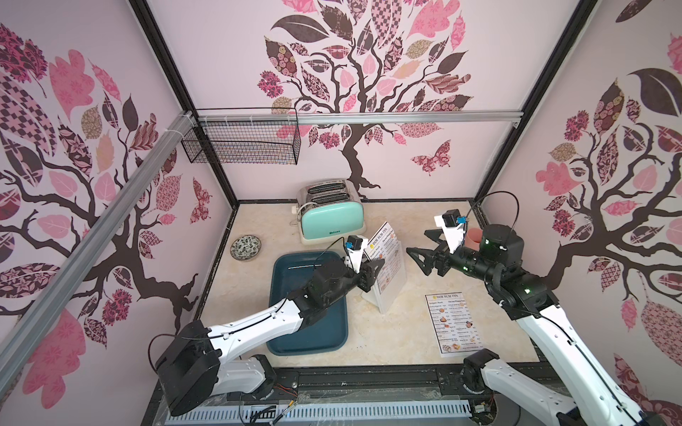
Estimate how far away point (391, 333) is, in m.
0.85
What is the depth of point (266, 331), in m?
0.49
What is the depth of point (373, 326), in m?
0.86
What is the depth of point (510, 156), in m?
1.06
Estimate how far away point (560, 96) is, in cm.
83.3
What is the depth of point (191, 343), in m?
0.46
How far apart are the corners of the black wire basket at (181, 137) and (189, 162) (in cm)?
8.3
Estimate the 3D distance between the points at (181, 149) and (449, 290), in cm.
104.2
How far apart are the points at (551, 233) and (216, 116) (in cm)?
120.5
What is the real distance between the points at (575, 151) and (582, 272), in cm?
35.3
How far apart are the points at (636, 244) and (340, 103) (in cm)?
90.9
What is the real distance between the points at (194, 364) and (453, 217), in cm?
53.4
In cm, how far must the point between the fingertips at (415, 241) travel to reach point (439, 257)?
10.5
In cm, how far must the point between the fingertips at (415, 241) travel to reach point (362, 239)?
14.0
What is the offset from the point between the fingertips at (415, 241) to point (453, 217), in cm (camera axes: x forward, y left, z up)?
-12.3, -4.5, 5.8
